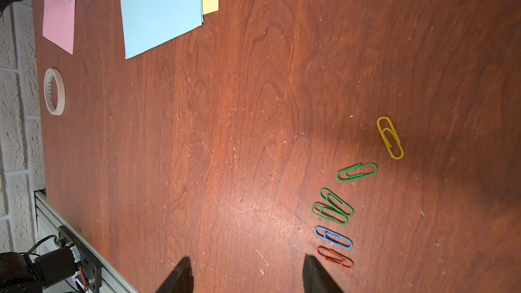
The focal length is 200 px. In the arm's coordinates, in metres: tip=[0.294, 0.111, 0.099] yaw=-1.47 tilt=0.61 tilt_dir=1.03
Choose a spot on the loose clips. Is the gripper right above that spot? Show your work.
Loose clips: at (334, 211)
Going straight down, the gripper lands at: (302, 206)
Offset right in the picture ≈ 0.025 m
Offset up in the picture ≈ 0.002 m
Picture right, in the arm's axes = (cos(yaw), sin(yaw)) = (cos(-1.47), sin(-1.47)) = (0.101, -0.995)
Picture up, in the arm's axes = (-sin(yaw), cos(yaw)) = (0.995, 0.101)
Move = offset right × picture right + offset up × picture up = 0.025 × (0.101, -0.995) + 0.002 × (0.995, 0.101) = (0.005, -0.025) m
Target = tip + move = (0.294, 0.111) + (0.005, -0.025) = (0.299, 0.086) m
Length of the move = √(0.005² + (-0.025)²) = 0.025 m
Lined up (within 0.02 m)? 0.025 ≥ 0.02, so no
